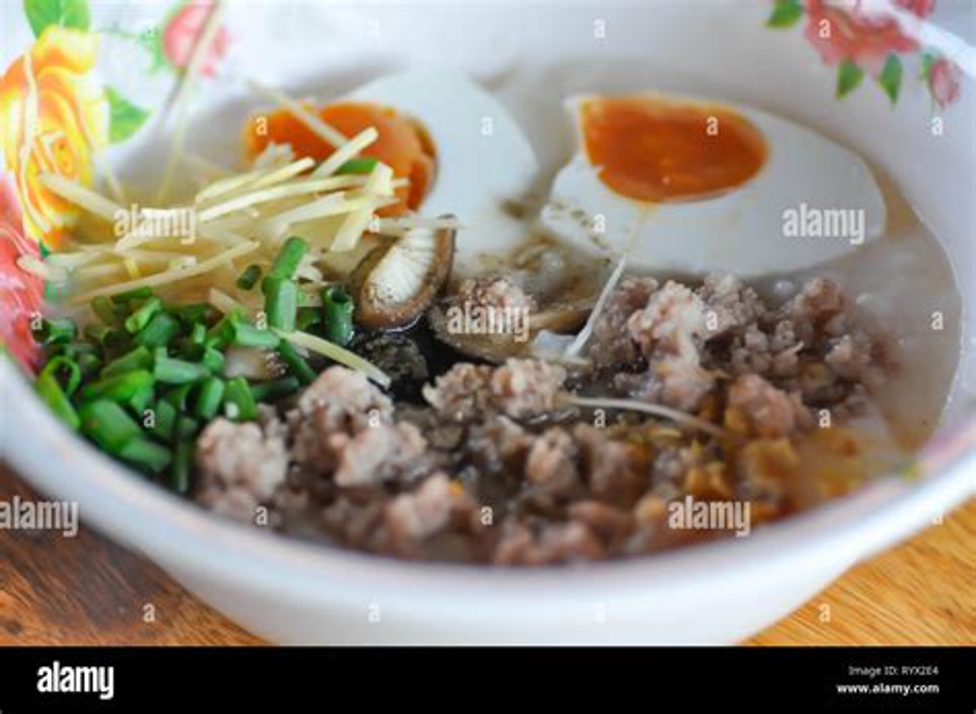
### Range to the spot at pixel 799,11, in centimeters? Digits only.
32.5

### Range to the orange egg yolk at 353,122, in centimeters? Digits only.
32.9

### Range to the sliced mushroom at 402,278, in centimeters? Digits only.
29.2

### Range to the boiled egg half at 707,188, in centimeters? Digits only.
31.1

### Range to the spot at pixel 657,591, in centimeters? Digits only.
21.7

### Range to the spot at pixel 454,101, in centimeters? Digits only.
33.3

